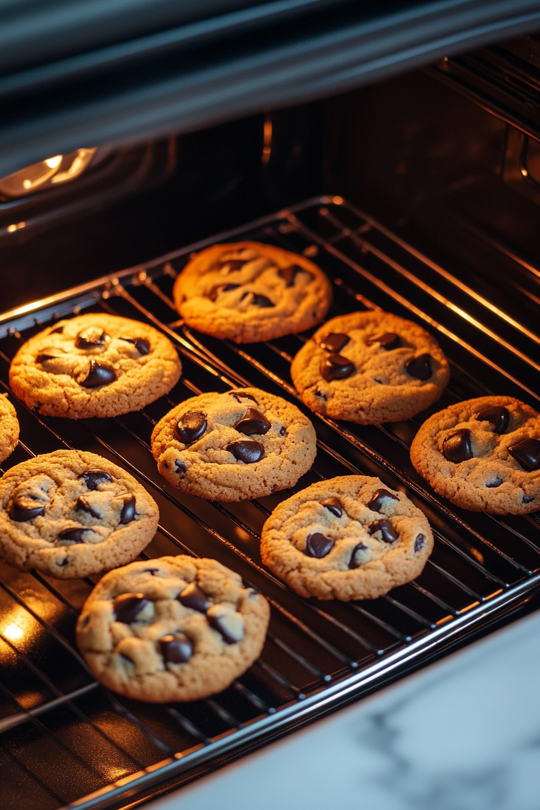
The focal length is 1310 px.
is the round cookie at column 171, row 628 thinner than 50 mm across
Answer yes or no.
Answer: No
